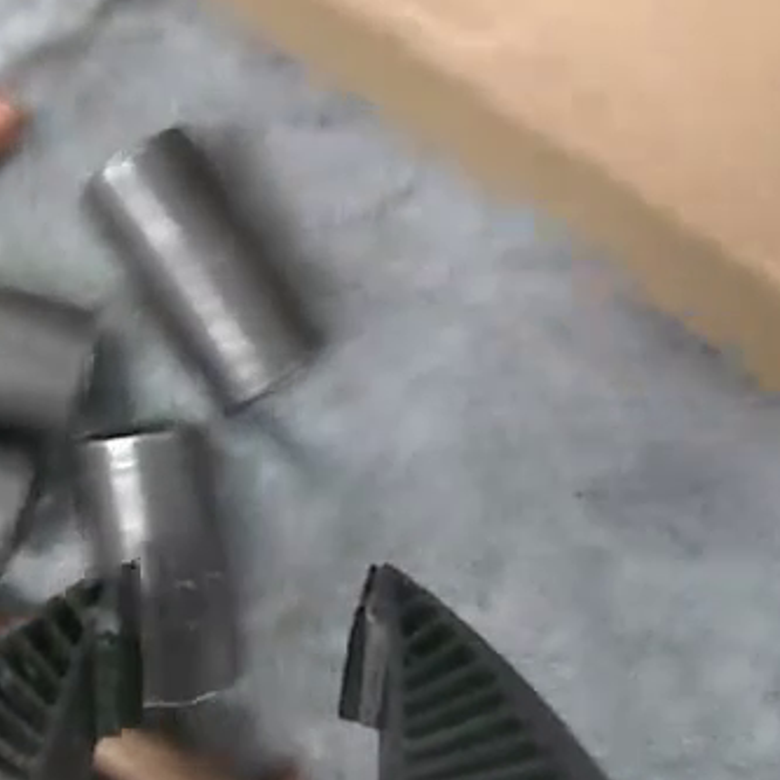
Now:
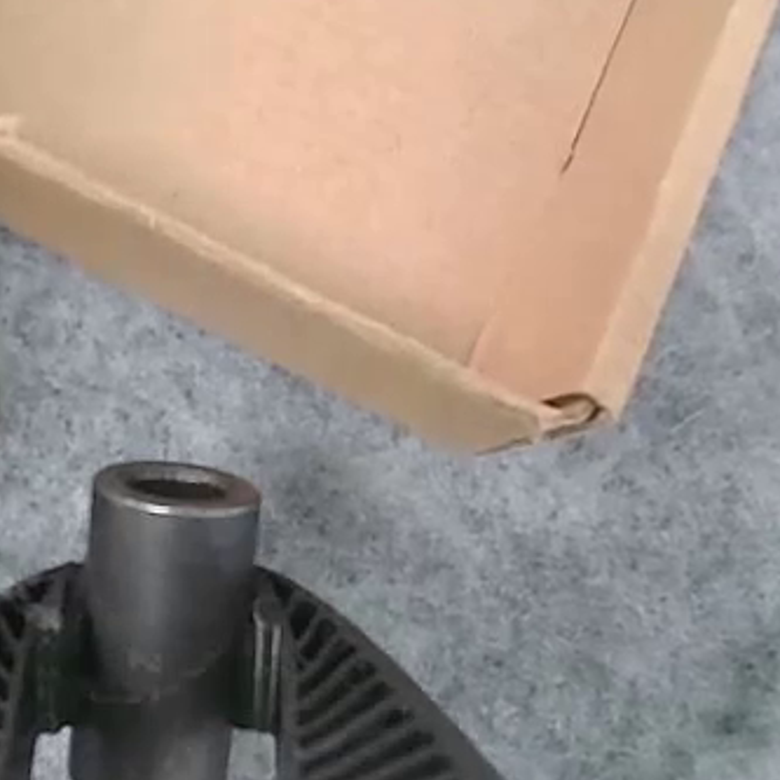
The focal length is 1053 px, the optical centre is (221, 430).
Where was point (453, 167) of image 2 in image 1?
out of view
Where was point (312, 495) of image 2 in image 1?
[671, 455]
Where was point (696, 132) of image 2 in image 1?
out of view
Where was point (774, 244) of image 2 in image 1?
out of view
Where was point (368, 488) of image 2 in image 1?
[737, 456]
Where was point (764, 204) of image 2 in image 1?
out of view
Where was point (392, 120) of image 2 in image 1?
out of view
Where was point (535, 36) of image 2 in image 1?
out of view
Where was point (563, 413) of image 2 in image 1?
out of view
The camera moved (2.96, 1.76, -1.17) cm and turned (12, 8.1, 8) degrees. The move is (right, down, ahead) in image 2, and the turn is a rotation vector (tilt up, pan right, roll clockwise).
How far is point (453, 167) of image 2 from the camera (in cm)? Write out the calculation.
In image 1: out of view, so can't triangulate
Estimated depth ~ 17.7 cm
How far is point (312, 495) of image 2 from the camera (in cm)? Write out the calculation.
In image 1: (671, 455)
Lens distortion: small
Without the rotation = (671, 455) rotated by (-12, -8.1, -8) degrees = (526, 621)
Parallax in x = 526 - 312 = 214 px
Pixels from centre = 526 - 221 = 305 px
Depth = (focal length * move right - pixels from centre * move ahead) / parallax = (1053 * 2.96 - 305 * (-1.17)) / 214 = (3116.88 - (-356.85)) / 214 = 3473.73 / 214 = 16.2 cm
